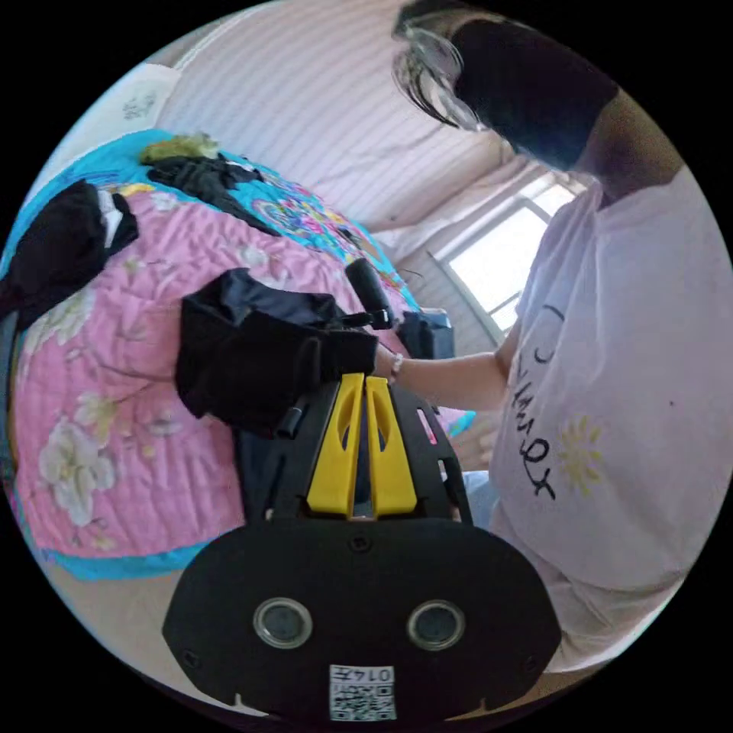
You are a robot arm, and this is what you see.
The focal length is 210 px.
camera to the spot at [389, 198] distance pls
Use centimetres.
237.9 cm
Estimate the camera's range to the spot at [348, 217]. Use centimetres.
225.6 cm
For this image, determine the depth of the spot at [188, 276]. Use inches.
18.0 in
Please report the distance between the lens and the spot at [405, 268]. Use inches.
125.6 in
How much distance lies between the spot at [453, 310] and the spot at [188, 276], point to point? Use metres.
2.943 m
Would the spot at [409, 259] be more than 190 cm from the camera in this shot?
yes
